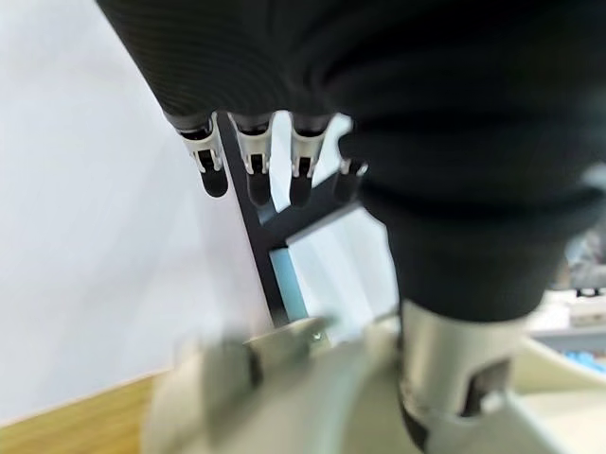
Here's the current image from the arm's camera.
In this photo, of the spot at (393,397) and the spot at (474,320), the more distant one is the spot at (393,397).
The picture puts the spot at (466,398) at a depth of 0.082 m.
From the viewpoint of this photo, the spot at (396,361) is 0.107 m away.
Going straight from the spot at (396,361) to the spot at (530,318) covers 0.049 m.
The distance separating the spot at (151,71) and the spot at (466,398) is roughly 0.117 m.
Of the spot at (234,441) and the spot at (530,318), the one sitting further away is the spot at (234,441).
